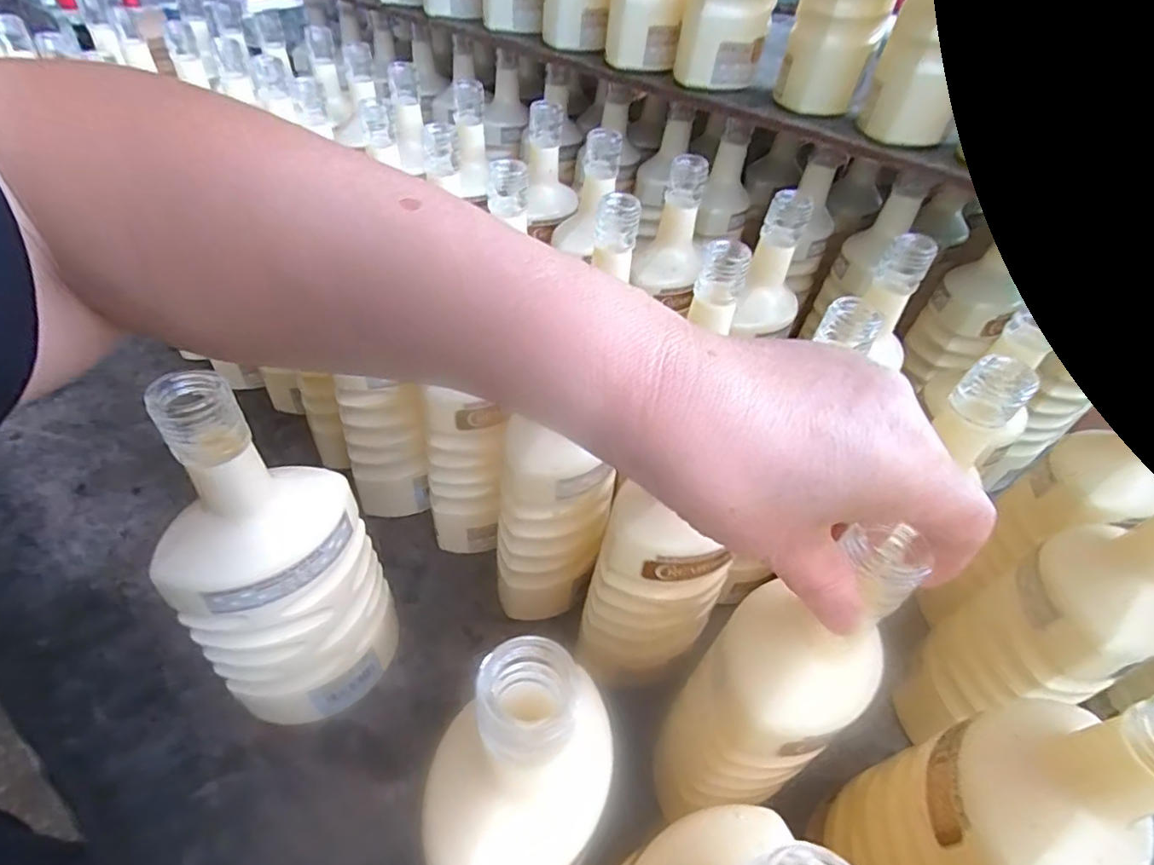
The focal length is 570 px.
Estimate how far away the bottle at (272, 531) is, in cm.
32.1
